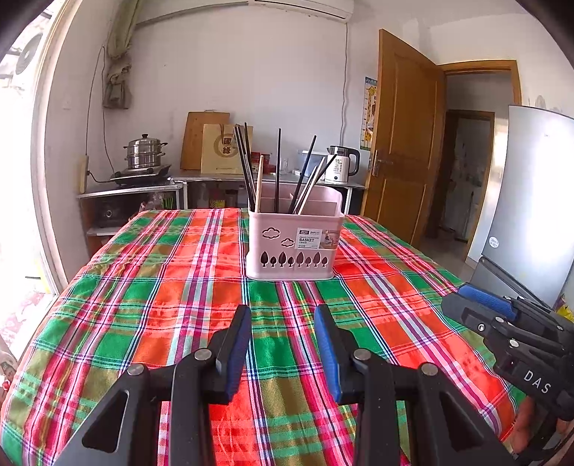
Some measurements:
[request] how far away is point column 164, row 112 from the camera in this shot
[reply] 134.7cm
[request] please estimate depth for the pink basket seen at column 295, row 241
[reply] 34.6cm
[request] point column 345, row 307 or point column 406, row 117 nearer to camera
[reply] Point column 345, row 307
[request] Any idea how far point column 353, row 144 is from the pink basket seen at column 295, row 241?
[reply] 171.5cm
